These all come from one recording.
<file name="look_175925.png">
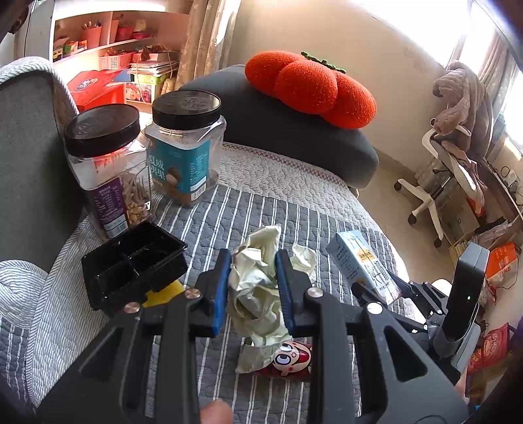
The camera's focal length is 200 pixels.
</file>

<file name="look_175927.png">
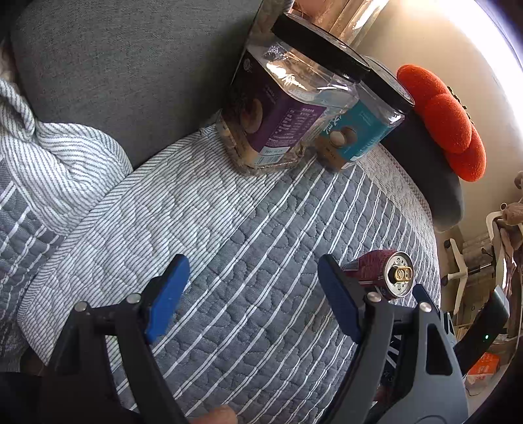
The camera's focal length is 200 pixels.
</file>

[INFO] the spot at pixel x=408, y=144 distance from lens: 34.0 cm
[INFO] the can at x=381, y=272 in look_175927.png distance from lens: 15.3 cm
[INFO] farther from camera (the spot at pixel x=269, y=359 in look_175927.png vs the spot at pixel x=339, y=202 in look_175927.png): the spot at pixel x=339, y=202 in look_175927.png
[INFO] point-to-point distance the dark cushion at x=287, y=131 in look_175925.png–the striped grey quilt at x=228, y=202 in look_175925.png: 22.6 cm
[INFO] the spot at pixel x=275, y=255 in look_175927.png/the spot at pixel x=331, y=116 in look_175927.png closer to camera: the spot at pixel x=331, y=116 in look_175927.png
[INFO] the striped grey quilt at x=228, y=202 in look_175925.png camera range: 33.4 cm
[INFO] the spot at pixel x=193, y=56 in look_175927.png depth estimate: 11.8 cm
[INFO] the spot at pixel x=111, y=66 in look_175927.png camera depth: 7.3 cm
